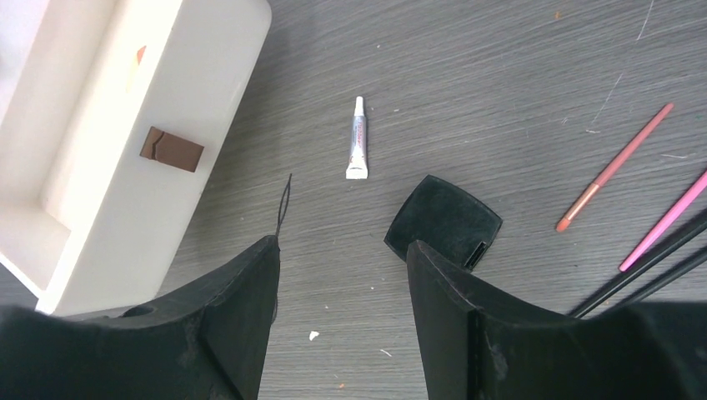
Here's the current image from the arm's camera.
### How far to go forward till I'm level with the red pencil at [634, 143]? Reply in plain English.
Along the gripper's pointing direction, the red pencil at [634, 143] lies ahead of the fingertips by 0.096 m.

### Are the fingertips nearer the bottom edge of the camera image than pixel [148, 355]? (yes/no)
No.

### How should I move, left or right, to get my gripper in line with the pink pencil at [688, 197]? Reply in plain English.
To grasp the pink pencil at [688, 197], the jaws have to slide right.

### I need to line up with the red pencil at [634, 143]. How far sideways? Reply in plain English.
The lateral shift required before the jaws line up with the red pencil at [634, 143] is 0.189 m to the right.

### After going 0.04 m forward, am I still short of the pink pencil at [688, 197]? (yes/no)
Yes

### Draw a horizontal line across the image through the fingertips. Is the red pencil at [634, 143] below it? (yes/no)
No.

